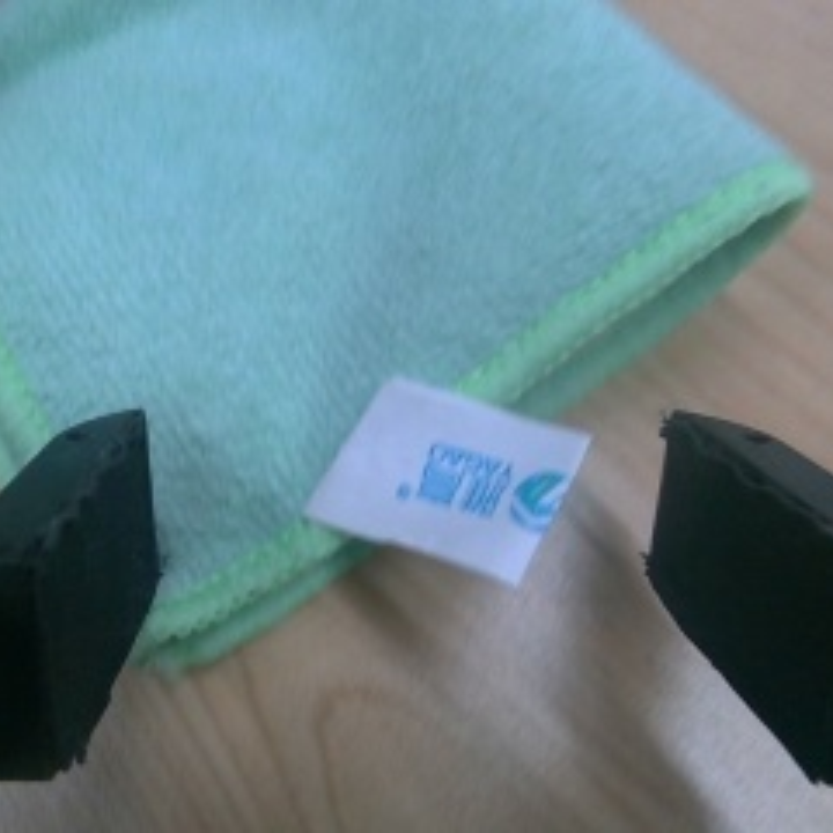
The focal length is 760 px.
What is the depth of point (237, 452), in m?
0.12
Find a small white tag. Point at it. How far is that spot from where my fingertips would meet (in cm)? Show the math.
Where the fingertips would meet: at (398, 460), depth ≈ 11.2 cm
Small white tag: at (449, 477), depth ≈ 11.4 cm
Ahead = object depth − fingertip depth = 11.4 − 11.2 = 0.2 cm
Right of the fingertips ≈ 0.8 cm
Down from the fingertips ≈ 0.3 cm
Straight-line distance = √(ahead² + right² + down²) = √(0.2² + 0.8² + 0.3²) = 0.9 cm
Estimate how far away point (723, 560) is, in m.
0.08
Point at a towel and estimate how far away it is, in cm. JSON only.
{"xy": [272, 203], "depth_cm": 13.8}
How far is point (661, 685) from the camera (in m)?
0.11
